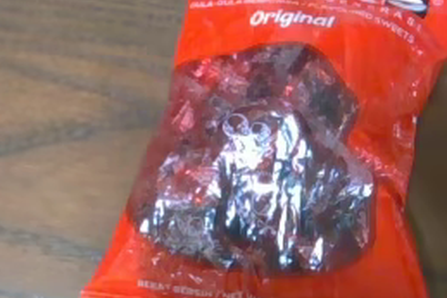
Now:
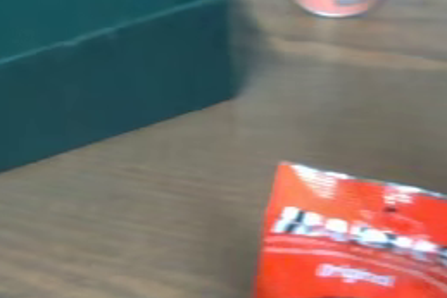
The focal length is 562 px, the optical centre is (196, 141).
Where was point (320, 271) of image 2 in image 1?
[251, 19]
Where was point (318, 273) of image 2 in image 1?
[249, 21]
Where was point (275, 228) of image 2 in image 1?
out of view
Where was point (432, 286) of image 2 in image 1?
[379, 27]
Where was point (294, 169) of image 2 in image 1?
out of view
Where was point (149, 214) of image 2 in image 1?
out of view
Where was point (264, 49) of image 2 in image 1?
out of view
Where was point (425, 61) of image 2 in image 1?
out of view
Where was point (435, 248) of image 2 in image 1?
out of view
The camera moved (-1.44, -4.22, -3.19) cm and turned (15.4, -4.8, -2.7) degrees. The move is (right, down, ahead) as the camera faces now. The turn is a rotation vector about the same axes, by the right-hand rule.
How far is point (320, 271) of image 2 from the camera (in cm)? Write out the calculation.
Match in image 1: (251, 19)
Lens distortion: small
With the camera's turn undone = (251, 19) rotated by (-15.4, 4.8, 2.7) degrees = (300, 175)
Parallax in y = 175 - 271 = -96 px
Pixels from centre = 175 - 141 = 34 px
Depth = (focal length · move down - pixels from centre · move ahead) / parallax = (562 · (-4.22) - 34 · (-3.19)) / (-96) = (-2371.64 - (-108.46)) / (-96) = -2263.18 / (-96) = 23.6 cm
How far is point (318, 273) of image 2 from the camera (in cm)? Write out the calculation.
Match in image 1: (249, 21)
Lens distortion: small
With the camera's turn undone = (249, 21) rotated by (-15.4, 4.8, 2.7) degrees = (298, 177)
Parallax in y = 177 - 273 = -96 px
Pixels from centre = 177 - 141 = 36 px
Depth = (focal length · move down - pixels from centre · move ahead) / parallax = (562 · (-4.22) - 36 · (-3.19)) / (-96) = (-2371.64 - (-114.84)) / (-96) = -2256.8 / (-96) = 23.5 cm
